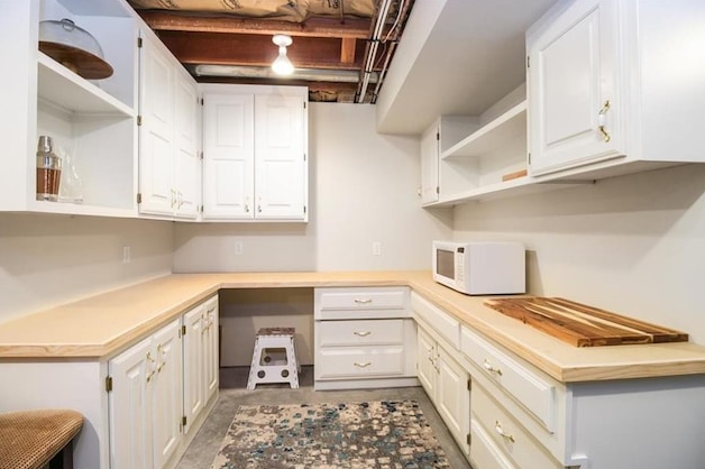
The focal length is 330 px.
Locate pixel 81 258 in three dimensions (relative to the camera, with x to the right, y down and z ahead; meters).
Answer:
(-1.46, 0.13, 1.75)

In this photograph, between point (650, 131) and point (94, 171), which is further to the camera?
point (94, 171)

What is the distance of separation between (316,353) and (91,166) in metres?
1.88

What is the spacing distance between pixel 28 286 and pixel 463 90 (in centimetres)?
254

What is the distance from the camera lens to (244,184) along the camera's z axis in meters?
2.71

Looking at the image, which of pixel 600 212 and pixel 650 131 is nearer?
pixel 650 131

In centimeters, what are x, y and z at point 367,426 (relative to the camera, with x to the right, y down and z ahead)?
(10, 123, 209)

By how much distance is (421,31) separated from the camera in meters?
1.63

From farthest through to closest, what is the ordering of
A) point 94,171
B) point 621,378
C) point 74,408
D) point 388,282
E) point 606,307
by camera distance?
point 388,282 → point 94,171 → point 606,307 → point 74,408 → point 621,378

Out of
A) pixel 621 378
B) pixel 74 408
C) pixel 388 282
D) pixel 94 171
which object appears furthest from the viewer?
pixel 388 282

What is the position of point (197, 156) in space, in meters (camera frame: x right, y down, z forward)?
(-1.24, -0.62, 2.59)

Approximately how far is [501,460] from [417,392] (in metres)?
1.24

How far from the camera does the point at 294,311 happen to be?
3.08 m

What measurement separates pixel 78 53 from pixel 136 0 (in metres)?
0.72

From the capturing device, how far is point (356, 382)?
2.57 metres

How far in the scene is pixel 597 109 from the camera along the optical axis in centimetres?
109

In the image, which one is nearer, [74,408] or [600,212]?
[74,408]

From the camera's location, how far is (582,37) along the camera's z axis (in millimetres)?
1146

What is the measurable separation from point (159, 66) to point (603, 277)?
2.66 metres

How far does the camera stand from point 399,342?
255 centimetres

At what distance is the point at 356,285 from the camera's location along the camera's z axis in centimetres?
250

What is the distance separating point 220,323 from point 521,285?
8.35 ft

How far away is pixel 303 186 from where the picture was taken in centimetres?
274
